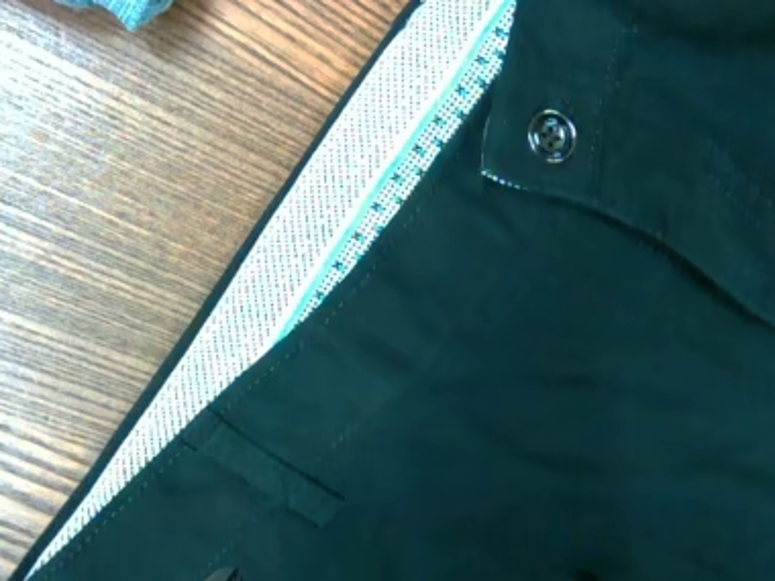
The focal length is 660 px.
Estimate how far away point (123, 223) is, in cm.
17.9
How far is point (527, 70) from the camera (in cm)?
18.9
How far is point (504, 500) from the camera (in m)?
0.22
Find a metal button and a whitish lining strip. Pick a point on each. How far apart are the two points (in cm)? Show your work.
Metal button: pixel (551, 135), depth ~ 19.3 cm
Whitish lining strip: pixel (349, 266), depth ~ 19.4 cm
Difference in the image plane ~ 7.0 cm
Depth difference = 19.4 - 19.3 = 0.1 cm
Straight-line distance = sqrt(difference in the image plane**2 + depth difference**2) = sqrt(7.0**2 + 0.1**2) = 7.0 cm
